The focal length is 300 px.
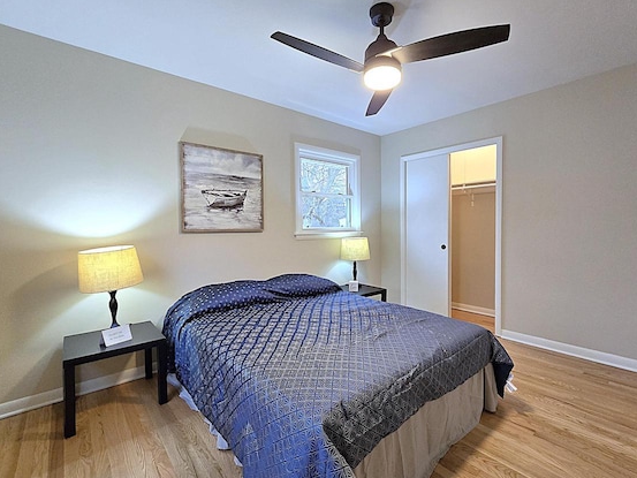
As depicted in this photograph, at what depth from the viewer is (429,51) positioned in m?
1.66

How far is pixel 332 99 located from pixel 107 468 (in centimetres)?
327

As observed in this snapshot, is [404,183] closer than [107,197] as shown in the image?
No

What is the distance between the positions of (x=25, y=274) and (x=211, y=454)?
1724 mm

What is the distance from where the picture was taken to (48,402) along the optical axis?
224cm

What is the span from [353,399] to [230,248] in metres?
2.13

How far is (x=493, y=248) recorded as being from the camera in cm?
407

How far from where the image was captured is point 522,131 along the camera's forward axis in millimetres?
2981

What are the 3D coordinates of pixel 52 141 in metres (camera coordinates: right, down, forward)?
(-1.84, -0.68, 2.23)

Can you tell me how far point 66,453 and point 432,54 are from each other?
302cm

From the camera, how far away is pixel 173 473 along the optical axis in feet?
5.14

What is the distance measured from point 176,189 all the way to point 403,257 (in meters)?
2.91

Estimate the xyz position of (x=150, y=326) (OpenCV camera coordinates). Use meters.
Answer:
(-1.28, 0.67, 2.41)

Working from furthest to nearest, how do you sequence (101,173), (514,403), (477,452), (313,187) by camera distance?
(313,187) → (101,173) → (514,403) → (477,452)

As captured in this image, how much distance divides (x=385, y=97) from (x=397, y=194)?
212 centimetres

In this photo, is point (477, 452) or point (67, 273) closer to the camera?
point (477, 452)

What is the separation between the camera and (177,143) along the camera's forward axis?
107 inches

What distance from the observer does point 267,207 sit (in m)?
3.24

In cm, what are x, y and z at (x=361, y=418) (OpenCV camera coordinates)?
(17, 71, 119)

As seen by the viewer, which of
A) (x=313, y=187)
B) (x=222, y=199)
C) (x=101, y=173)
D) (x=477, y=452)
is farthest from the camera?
(x=313, y=187)

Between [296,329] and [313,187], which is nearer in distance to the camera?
[296,329]

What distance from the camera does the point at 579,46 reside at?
2.11 metres

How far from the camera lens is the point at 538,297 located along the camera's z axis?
9.55 feet
